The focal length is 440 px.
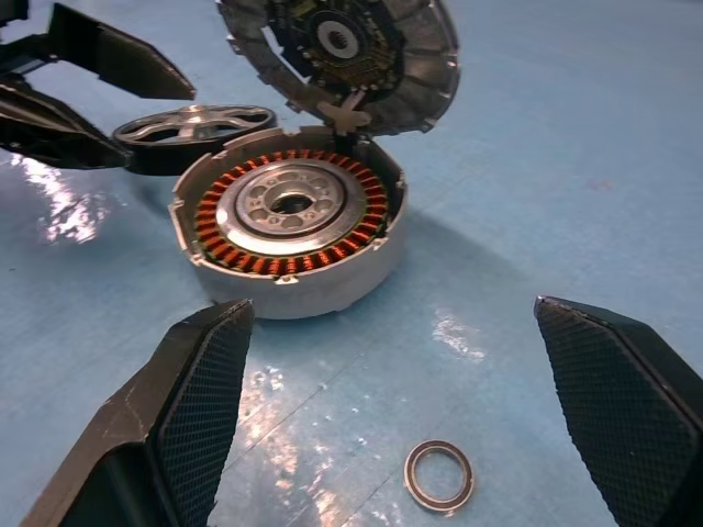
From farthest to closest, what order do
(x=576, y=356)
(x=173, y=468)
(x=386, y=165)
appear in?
(x=386, y=165)
(x=576, y=356)
(x=173, y=468)

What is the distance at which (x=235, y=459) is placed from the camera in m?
0.147

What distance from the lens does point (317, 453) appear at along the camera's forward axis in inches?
5.78

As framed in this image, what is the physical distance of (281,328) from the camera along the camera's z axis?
182mm

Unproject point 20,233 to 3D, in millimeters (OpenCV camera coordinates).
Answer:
(-172, -16, 228)

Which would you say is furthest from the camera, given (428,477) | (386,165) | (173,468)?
(386,165)

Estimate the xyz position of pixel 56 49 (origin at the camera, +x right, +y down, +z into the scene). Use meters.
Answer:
(-0.151, -0.111, 0.224)

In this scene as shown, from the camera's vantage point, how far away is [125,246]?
8.51 inches

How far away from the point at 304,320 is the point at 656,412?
0.136 meters

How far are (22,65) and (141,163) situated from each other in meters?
0.078

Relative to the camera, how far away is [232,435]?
3.50 inches

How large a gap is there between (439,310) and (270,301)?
72 millimetres

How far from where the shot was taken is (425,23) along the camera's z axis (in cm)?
13.6

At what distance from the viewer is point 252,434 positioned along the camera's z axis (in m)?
0.152

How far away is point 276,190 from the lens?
0.194m

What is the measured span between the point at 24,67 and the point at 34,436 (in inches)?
6.99

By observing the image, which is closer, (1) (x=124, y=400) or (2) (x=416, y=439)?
(1) (x=124, y=400)

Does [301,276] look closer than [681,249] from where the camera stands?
Yes

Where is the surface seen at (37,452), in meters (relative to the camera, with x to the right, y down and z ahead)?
(-0.107, 0.066, 0.150)

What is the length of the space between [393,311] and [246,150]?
0.103m

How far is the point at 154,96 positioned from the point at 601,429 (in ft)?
0.836

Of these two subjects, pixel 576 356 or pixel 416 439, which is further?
pixel 416 439

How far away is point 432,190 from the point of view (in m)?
0.237
